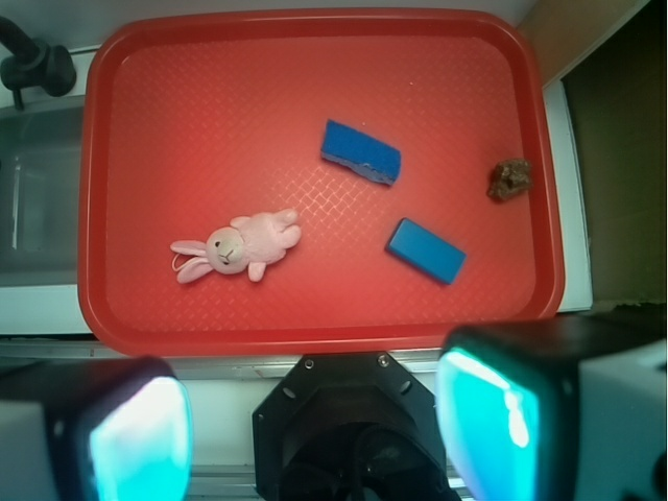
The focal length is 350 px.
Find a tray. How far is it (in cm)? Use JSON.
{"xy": [189, 104], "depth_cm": 31.5}
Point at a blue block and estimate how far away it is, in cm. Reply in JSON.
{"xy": [427, 252], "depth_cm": 29.1}
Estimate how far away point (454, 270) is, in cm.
29.1
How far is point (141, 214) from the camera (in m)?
0.305
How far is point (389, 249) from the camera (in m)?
0.297
